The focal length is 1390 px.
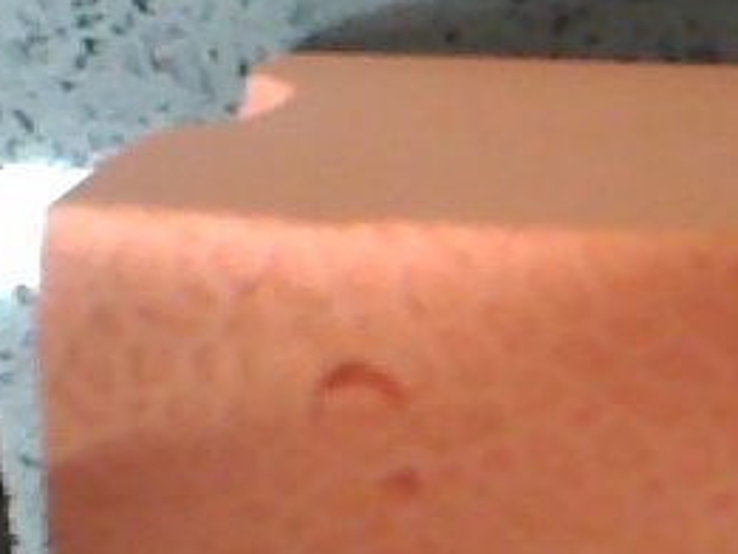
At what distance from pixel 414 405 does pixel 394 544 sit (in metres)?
0.010

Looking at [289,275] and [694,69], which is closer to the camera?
[289,275]

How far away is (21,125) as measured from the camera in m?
0.161

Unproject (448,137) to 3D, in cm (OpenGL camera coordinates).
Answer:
(0.6, 1.1, -11.1)

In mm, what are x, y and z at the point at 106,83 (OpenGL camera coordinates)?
(-30, 22, -158)

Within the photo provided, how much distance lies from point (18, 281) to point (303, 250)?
8.3 centimetres

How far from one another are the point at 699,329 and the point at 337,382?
0.079 ft

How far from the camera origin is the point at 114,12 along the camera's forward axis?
0.508ft

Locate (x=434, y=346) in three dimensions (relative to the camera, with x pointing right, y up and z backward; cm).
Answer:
(0.4, -0.5, -9.2)

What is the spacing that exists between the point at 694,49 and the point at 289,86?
0.044 metres

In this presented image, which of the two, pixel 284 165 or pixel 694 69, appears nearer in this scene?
pixel 284 165

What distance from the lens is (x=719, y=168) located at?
100 mm

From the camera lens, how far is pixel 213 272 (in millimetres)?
94

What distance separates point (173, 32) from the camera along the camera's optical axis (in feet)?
0.506

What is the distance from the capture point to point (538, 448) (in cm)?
9.3

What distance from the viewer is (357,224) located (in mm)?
91

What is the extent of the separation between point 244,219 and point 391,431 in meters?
0.017

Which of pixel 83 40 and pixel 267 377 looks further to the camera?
pixel 83 40

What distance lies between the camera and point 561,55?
14.7 centimetres

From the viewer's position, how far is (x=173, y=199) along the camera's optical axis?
0.096 m
